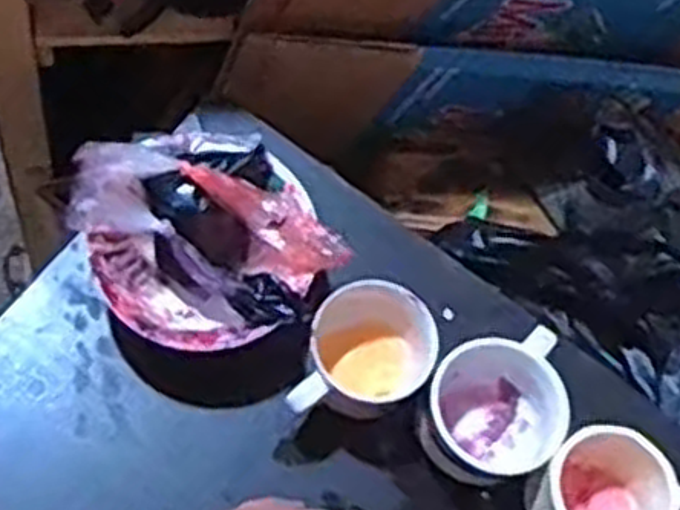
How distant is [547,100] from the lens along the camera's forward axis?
94.7cm

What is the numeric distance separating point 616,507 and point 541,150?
368 millimetres

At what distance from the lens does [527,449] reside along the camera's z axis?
0.733m

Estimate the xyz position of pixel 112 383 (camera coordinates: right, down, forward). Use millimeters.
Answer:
(-159, 90, 720)

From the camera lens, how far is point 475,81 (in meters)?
0.912

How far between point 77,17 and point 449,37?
30.6 cm

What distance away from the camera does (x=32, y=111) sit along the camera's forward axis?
973 mm

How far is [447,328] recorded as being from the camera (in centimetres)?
77.3

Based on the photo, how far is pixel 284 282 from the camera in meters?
0.703

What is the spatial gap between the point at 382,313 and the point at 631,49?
1.096 ft

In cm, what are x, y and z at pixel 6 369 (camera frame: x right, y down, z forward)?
(-23.4, 8.1, 71.3)

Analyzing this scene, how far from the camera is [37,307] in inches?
28.75

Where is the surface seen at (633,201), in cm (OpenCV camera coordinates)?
(21.3, -4.0, 80.9)

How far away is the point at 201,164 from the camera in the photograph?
27.89 inches

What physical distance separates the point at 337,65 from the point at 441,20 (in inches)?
3.41

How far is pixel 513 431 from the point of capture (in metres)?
0.737

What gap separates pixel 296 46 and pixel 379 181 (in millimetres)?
172

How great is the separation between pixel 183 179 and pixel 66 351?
149 millimetres
